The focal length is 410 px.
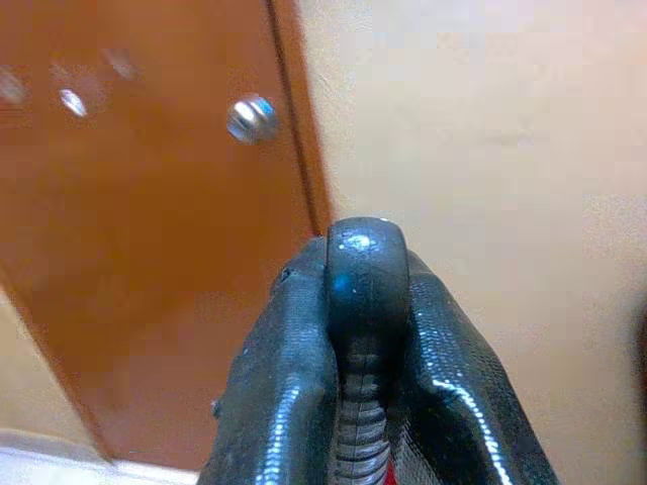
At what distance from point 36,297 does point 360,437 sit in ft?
3.489

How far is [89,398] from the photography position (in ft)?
3.351

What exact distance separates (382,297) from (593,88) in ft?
1.729

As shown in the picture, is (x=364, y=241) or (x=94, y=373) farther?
(x=94, y=373)

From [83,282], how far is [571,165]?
91.3cm

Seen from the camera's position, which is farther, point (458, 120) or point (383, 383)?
point (458, 120)

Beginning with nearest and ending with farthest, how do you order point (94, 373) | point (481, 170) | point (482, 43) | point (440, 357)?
point (440, 357), point (482, 43), point (481, 170), point (94, 373)

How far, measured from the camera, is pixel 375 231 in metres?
0.073

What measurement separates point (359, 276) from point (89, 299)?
0.972m

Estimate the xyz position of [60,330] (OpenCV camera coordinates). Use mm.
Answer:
(-615, 212, 938)

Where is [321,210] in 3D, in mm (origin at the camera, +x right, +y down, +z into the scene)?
(-8, -43, 642)

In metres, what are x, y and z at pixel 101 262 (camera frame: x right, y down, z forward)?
(-0.463, 0.048, 0.837)

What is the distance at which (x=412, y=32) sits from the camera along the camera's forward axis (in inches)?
19.51

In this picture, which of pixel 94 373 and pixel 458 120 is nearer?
pixel 458 120

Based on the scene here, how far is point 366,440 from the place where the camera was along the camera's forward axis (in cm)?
8.0

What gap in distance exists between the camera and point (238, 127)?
1.952ft

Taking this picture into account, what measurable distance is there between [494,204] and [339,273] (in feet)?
1.767

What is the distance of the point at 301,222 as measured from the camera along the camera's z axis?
0.663 m

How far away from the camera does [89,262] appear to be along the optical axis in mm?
844

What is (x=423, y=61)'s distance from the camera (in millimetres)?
505

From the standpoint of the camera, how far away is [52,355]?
0.981 metres

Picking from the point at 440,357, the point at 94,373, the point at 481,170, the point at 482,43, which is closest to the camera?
the point at 440,357

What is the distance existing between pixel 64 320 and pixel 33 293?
0.288ft
